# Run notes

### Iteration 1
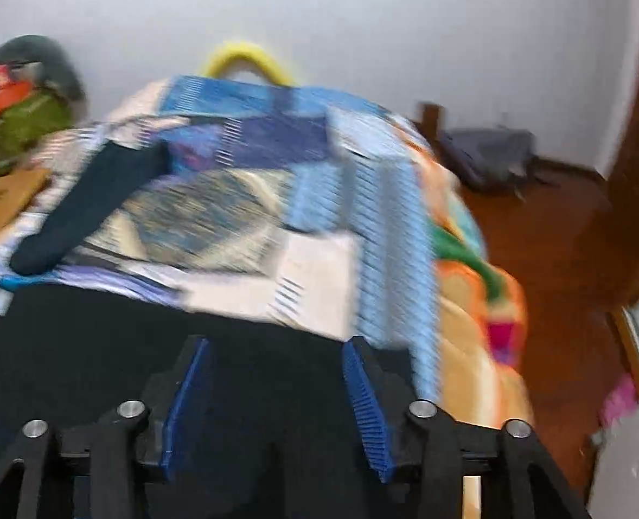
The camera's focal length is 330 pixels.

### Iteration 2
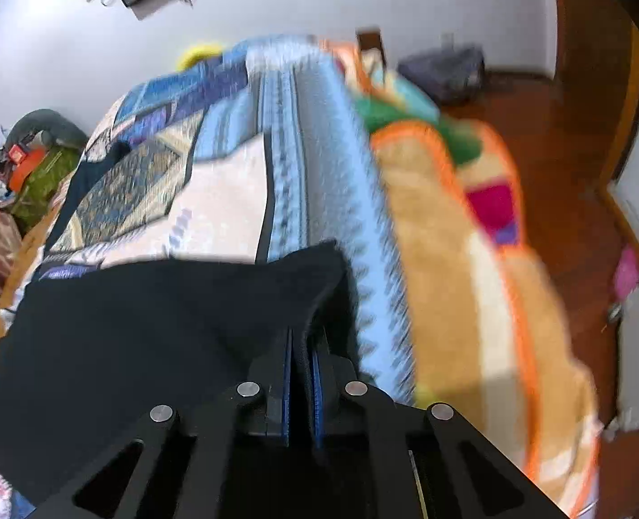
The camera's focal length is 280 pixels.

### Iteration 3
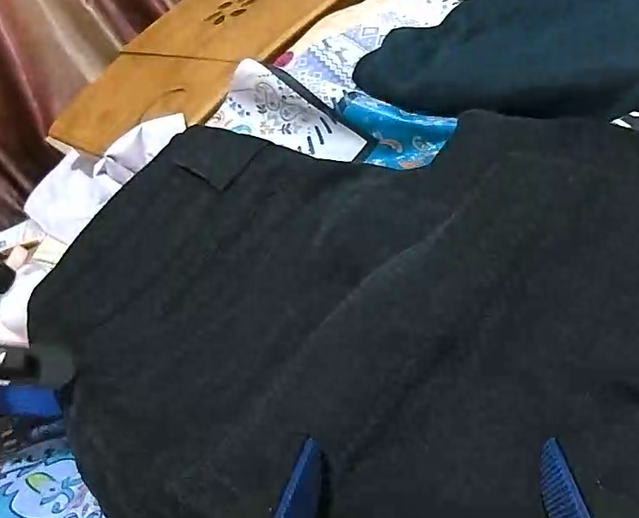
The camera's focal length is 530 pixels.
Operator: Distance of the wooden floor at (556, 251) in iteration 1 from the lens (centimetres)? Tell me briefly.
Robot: I'd estimate 114.8 centimeters.
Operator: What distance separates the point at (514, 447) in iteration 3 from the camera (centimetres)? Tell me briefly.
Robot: 11.7 centimeters.
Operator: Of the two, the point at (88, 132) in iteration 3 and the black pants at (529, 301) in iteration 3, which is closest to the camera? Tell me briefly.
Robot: The black pants at (529, 301) in iteration 3, by the look of it.
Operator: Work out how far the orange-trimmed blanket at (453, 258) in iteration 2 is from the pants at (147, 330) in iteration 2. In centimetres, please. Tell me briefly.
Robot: Roughly 20.5 centimeters.
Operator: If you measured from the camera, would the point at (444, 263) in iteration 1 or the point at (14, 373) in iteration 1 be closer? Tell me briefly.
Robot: It looks like the point at (14, 373) in iteration 1 is nearer.
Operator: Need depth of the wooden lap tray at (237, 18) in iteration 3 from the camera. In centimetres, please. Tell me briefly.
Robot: Around 61.6 centimeters.
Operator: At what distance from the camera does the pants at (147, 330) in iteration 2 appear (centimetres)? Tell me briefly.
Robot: 14.9 centimeters or so.
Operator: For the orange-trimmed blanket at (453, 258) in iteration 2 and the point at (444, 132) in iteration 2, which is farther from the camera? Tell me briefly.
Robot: Looks like the point at (444, 132) in iteration 2.
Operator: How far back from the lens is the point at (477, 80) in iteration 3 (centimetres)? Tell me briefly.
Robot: 31.5 centimeters or so.
